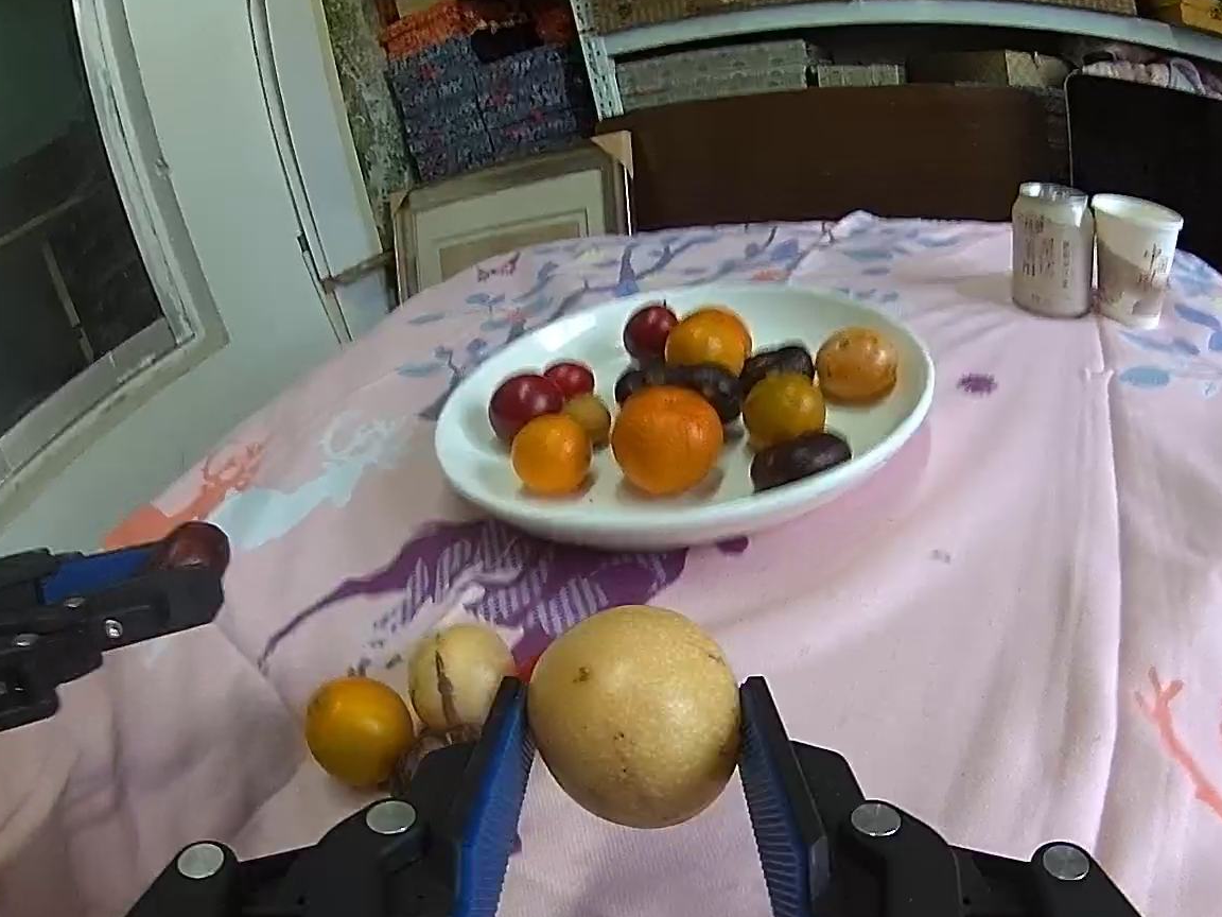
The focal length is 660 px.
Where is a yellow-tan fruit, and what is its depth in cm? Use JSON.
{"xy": [632, 730], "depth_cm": 10.3}
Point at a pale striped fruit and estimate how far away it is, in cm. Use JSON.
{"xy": [456, 673], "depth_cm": 20.2}
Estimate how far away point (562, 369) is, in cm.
35.2
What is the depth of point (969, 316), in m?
0.40
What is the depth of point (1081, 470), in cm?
25.1
